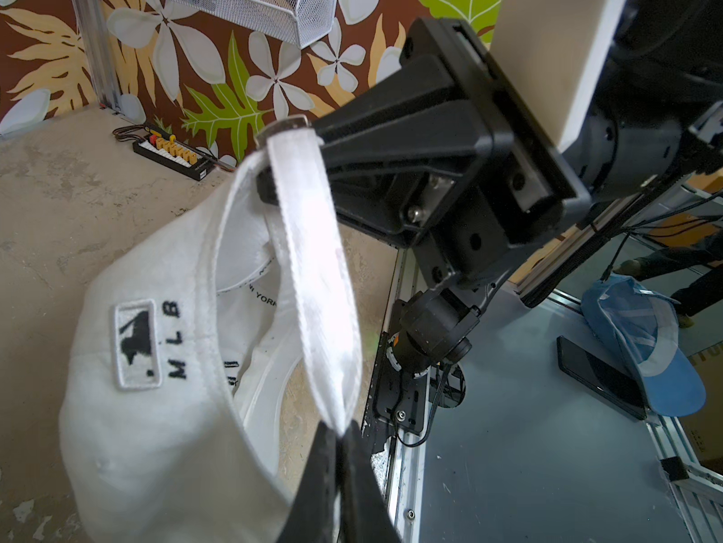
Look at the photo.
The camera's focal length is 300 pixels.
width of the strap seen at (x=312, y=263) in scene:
0.6 in
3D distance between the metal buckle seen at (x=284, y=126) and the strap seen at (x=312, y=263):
1.9 in
